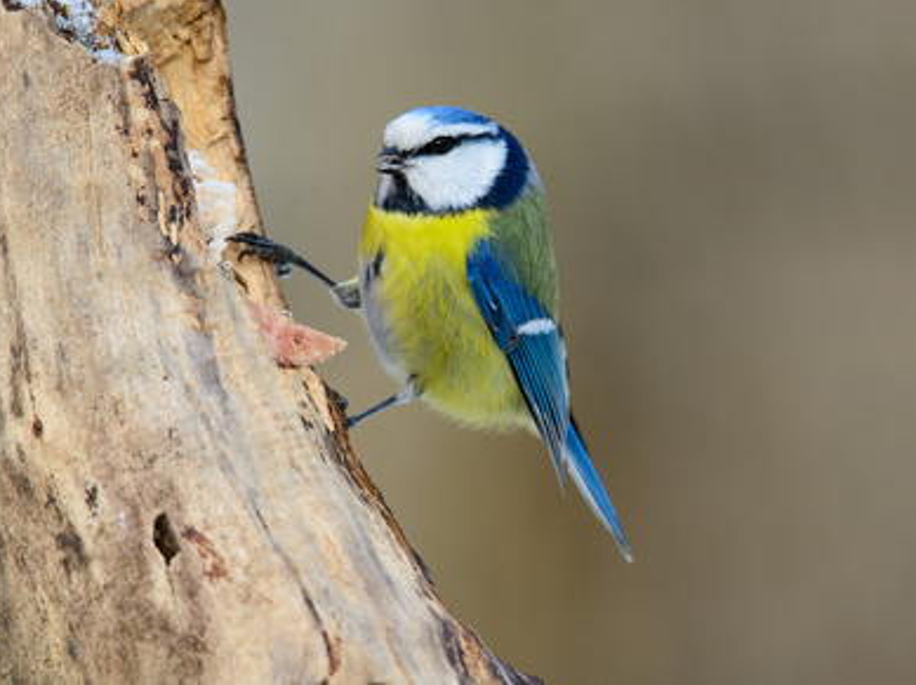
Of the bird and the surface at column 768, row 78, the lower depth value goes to the bird.
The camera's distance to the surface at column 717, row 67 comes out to 47.3 centimeters.
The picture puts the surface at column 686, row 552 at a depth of 47.6 centimeters.
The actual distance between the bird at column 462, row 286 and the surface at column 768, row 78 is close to 14.3 centimeters.
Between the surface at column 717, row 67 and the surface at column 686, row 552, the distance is 12.9 centimeters.
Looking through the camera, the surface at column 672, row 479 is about 47.7 centimeters away.
